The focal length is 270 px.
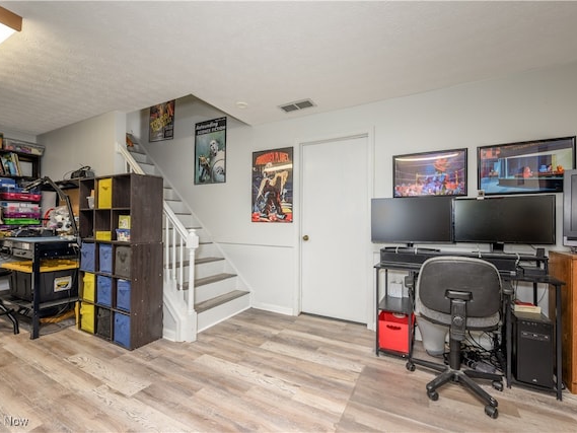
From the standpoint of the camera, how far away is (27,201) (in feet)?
13.1

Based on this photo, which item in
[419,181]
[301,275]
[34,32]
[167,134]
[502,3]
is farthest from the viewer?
[167,134]

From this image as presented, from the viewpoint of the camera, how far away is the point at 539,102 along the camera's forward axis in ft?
7.33

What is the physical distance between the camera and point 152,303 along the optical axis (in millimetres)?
2652

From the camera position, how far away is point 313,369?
2.16 m

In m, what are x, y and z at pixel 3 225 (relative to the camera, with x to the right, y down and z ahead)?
(-3.83, 0.12, 3.76)

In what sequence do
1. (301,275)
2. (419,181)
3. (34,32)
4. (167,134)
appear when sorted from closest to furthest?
1. (34,32)
2. (419,181)
3. (301,275)
4. (167,134)

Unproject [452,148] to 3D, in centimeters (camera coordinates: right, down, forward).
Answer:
(156, -64, 253)

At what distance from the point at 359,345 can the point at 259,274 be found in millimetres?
1564

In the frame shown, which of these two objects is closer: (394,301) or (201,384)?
(201,384)

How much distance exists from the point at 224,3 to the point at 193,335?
2.69 metres

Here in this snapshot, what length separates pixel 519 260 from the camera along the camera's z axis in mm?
2033

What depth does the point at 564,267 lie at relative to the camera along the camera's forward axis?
1.92 m

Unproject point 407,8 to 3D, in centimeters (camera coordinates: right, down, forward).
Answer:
(71, -124, 160)

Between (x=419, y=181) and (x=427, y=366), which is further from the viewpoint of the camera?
(x=419, y=181)

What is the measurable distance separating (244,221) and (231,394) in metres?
2.18

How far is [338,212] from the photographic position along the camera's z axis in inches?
125

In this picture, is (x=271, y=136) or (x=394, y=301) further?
(x=271, y=136)

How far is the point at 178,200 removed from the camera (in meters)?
4.29

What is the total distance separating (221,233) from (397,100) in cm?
278

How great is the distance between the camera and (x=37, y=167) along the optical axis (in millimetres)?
4263

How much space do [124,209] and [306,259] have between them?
203cm

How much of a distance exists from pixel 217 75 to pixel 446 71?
1.98 metres
